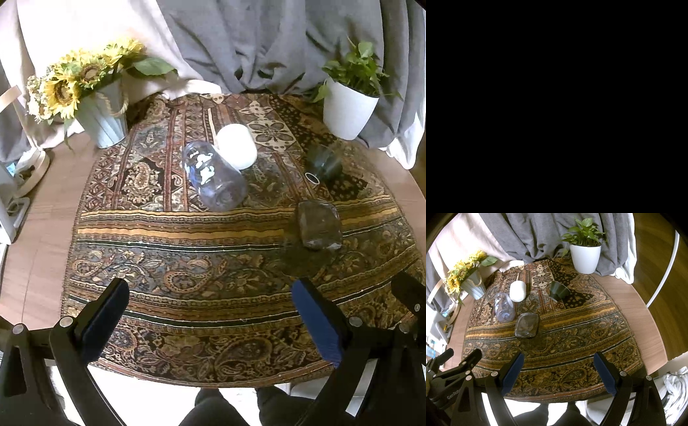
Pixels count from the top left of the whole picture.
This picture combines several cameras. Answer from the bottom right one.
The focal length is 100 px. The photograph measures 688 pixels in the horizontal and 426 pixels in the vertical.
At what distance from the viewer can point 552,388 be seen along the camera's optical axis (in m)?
0.21

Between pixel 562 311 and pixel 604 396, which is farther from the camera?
pixel 562 311

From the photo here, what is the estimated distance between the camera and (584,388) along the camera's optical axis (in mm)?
207

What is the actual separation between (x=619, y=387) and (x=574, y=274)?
0.46 meters

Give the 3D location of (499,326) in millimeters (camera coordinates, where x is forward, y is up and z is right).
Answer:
(327, -4, -218)

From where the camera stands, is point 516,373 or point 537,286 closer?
point 516,373

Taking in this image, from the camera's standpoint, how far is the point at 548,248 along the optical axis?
1.284 feet

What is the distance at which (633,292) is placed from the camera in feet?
1.16

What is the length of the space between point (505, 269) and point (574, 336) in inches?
23.43

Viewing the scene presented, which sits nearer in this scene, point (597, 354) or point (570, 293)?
point (597, 354)

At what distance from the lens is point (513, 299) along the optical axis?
1.134 feet

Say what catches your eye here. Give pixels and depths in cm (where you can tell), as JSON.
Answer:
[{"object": "white cup", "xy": [518, 291], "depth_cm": 33.4}, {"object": "sunflower vase", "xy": [472, 286]}, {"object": "white potted plant", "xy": [585, 258], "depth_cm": 34.7}, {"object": "dark green cup", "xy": [559, 289], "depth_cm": 31.4}, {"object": "clear bluish tumbler", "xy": [505, 307]}, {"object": "clear square glass", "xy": [527, 325]}]

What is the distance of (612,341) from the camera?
257 millimetres

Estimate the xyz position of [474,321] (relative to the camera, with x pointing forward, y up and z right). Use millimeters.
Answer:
(362, 19, -402)

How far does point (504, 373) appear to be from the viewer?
0.239ft

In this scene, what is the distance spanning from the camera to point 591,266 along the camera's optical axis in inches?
15.49

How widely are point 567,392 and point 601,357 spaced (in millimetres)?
171

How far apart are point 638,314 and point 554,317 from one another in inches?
12.66
